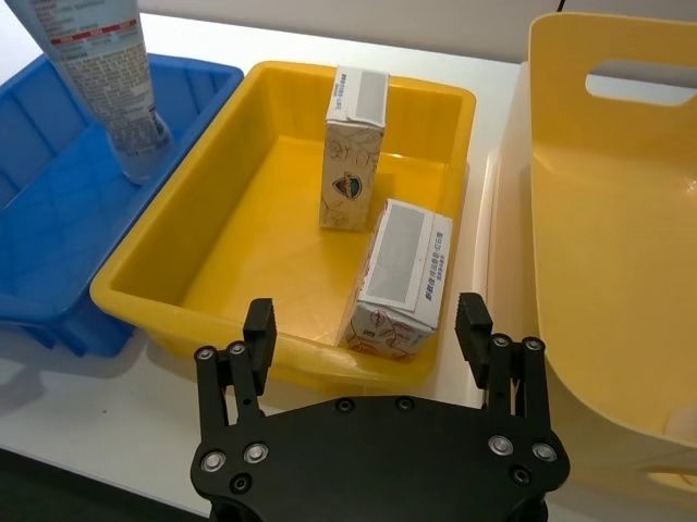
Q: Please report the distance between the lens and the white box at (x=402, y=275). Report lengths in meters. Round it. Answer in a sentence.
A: In this image, the depth of the white box at (x=402, y=275) is roughly 0.17 m.
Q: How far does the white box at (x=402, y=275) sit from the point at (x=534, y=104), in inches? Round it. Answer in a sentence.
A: Going straight from the point at (x=534, y=104) to the white box at (x=402, y=275) covers 9 in.
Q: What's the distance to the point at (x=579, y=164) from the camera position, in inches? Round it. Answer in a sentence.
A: From the lens, the point at (x=579, y=164) is about 14 in away.
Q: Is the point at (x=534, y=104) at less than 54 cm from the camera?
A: yes
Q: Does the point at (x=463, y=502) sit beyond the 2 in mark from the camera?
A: yes
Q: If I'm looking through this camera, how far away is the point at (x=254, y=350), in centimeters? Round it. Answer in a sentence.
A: In camera coordinates, the point at (x=254, y=350) has a depth of 15 cm.
